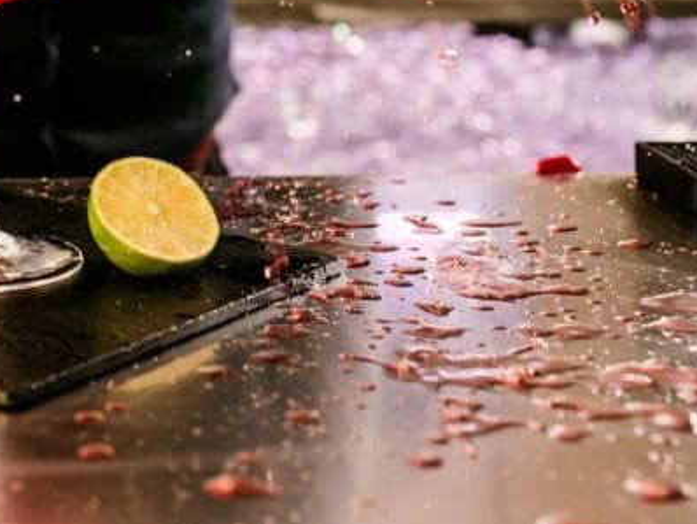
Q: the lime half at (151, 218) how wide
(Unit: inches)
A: 2.1 inches.
